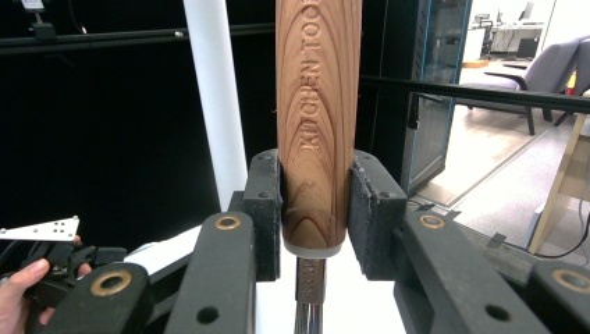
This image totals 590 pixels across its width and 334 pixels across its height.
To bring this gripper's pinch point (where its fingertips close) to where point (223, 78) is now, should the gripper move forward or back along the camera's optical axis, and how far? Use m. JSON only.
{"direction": "forward", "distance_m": 0.038}

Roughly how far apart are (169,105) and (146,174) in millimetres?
272

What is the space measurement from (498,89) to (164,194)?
1.218 metres

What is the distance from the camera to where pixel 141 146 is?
1.080 meters

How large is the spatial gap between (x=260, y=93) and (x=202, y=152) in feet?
1.201

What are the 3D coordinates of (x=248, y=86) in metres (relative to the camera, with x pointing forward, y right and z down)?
(1.294, -0.196, -0.341)

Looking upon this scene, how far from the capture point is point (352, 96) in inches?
3.48

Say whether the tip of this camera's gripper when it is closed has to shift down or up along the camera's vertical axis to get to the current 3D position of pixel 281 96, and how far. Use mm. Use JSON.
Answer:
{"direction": "up", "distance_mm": 27}

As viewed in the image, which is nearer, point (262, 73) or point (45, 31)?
point (45, 31)

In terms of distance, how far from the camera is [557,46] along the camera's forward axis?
2359 mm

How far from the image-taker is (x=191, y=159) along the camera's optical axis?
1226 mm

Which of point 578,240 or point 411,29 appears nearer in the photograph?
point 411,29

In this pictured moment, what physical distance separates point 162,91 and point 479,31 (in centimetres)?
452.2

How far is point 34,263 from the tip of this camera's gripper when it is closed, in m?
0.416

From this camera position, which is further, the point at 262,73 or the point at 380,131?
the point at 380,131

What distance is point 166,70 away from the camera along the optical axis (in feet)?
3.463

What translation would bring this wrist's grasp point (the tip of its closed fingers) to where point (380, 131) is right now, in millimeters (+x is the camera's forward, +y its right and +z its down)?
(1435, 432, -186)

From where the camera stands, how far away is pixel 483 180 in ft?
6.848

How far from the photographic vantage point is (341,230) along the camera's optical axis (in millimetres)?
96

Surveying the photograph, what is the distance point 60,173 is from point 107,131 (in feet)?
0.613

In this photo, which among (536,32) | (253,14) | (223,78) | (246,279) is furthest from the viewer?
(536,32)

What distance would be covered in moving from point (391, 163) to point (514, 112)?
7.442 feet

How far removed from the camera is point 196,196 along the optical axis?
50.79 inches

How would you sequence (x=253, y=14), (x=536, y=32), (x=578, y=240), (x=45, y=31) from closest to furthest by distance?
1. (x=45, y=31)
2. (x=253, y=14)
3. (x=578, y=240)
4. (x=536, y=32)

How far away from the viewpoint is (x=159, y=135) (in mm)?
1113

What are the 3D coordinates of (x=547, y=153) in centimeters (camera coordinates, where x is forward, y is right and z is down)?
(236.9, 200.0, -10.2)

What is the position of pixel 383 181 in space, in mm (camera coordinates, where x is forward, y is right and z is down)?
(82, 24, 4)
